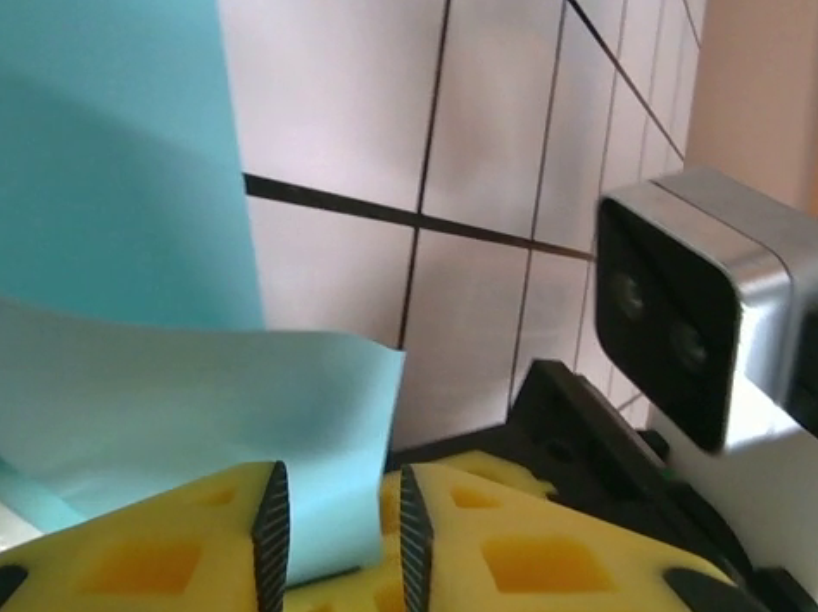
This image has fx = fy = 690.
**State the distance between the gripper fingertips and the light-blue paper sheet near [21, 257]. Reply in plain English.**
The distance from the fingertips to the light-blue paper sheet near [21, 257] is 5.4 centimetres.

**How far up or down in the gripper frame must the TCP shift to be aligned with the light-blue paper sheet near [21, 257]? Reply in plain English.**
The gripper's vertical error to the light-blue paper sheet near [21, 257], expressed in its own frame, is 3.2 centimetres up.

